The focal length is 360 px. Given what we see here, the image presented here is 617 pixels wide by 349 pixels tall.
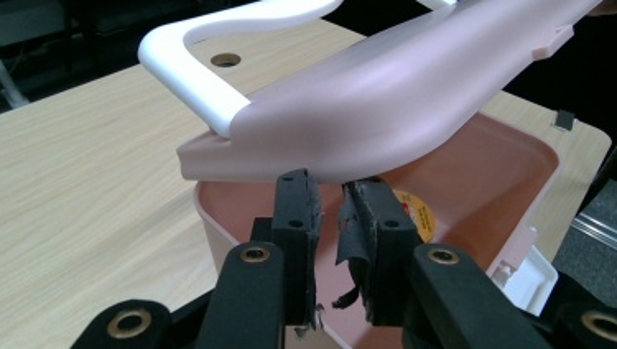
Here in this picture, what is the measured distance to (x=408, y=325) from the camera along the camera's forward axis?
0.254 ft

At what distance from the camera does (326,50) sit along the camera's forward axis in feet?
2.064

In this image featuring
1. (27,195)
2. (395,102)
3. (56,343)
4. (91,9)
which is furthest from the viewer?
(91,9)

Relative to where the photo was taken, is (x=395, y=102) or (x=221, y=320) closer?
(x=221, y=320)

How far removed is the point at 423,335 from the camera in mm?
73

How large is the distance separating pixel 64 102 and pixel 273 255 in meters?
0.537

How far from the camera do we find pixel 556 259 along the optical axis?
3.602ft

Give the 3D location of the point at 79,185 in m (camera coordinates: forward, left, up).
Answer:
(0.372, 0.246, -0.011)

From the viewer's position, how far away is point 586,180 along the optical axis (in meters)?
0.426

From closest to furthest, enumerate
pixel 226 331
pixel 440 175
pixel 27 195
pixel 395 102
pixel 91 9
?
1. pixel 226 331
2. pixel 395 102
3. pixel 440 175
4. pixel 27 195
5. pixel 91 9

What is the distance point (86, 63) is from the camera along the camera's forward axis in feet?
5.739

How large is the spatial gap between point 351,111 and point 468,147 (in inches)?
9.41

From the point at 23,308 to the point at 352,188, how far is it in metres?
0.316

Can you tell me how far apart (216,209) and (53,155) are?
28.9 cm

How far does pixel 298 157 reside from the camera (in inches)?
4.57

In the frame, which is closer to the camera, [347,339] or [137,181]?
[347,339]

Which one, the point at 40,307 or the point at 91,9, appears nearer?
the point at 40,307

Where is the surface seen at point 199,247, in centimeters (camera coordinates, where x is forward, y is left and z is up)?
(32.7, 10.1, -6.8)

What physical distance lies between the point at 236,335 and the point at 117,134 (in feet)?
1.488

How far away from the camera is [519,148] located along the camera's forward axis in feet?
0.893

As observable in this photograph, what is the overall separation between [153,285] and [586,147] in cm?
53.8

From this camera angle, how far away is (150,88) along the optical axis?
513 millimetres

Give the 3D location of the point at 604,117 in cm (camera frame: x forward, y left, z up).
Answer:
(86.3, -69.9, 13.4)
